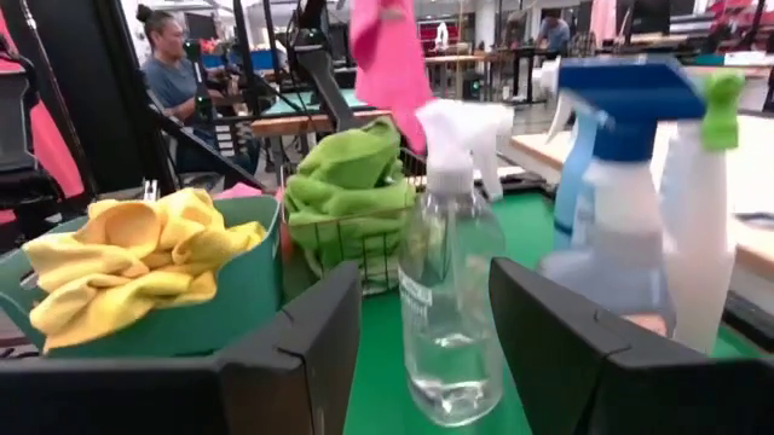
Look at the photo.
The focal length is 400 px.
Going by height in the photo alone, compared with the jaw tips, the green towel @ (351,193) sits higher.
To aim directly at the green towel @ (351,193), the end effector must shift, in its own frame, down.
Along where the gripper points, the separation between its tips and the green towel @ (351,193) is 32.4 centimeters.
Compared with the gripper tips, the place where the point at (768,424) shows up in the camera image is lower.
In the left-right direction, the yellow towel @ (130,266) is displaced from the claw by 26.0 centimeters to the left.
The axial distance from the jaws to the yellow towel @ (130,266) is 24.4 centimeters.
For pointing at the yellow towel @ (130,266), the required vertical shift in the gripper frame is down.
